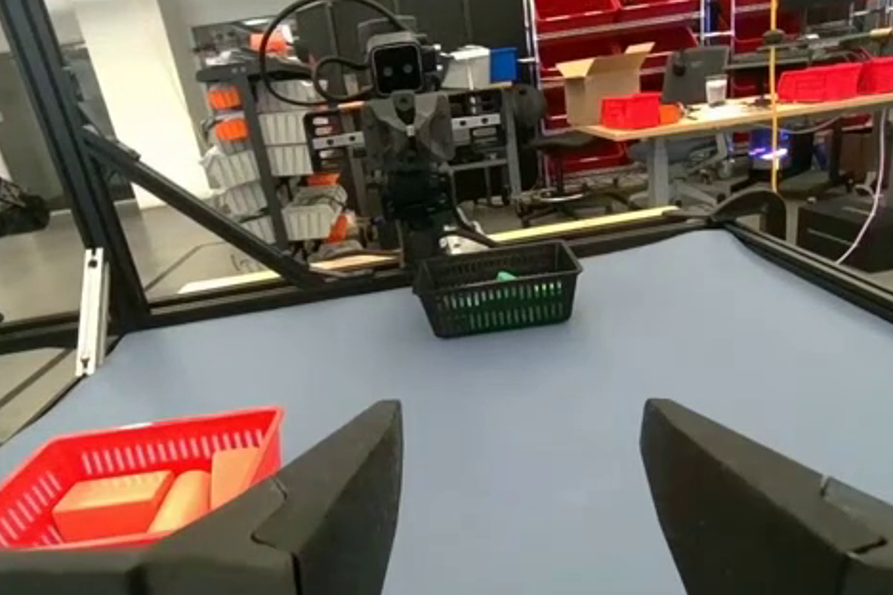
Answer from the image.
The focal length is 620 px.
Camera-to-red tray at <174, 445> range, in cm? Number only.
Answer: 36.9
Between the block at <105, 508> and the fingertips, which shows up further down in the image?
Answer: the block at <105, 508>
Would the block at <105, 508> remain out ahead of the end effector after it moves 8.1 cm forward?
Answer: yes
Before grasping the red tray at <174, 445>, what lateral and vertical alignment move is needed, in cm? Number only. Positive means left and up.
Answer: (+18.4, -14.6)
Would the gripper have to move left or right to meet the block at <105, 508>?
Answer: left
